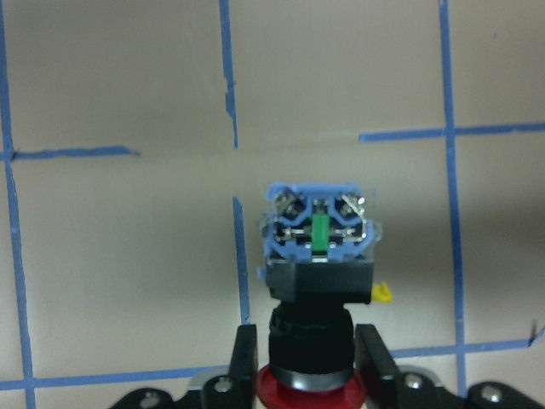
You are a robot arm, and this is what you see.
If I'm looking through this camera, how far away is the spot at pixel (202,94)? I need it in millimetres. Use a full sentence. From the lens, the spot at pixel (202,94) is about 439 mm away.
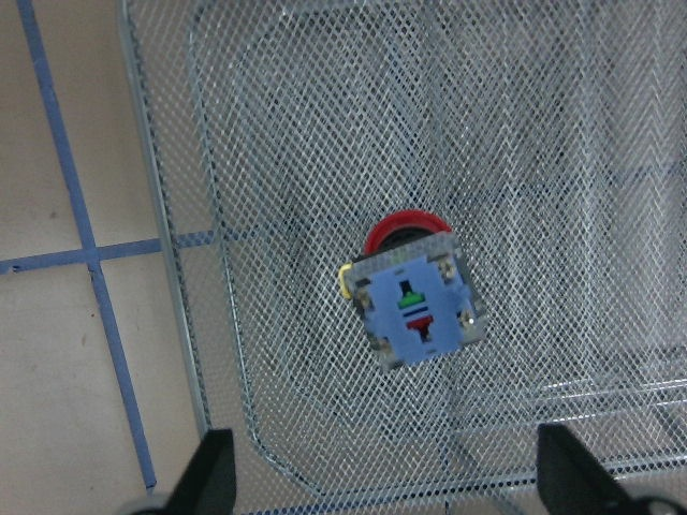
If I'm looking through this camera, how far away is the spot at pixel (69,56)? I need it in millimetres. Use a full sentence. From the lens, the spot at pixel (69,56) is about 333 mm away.
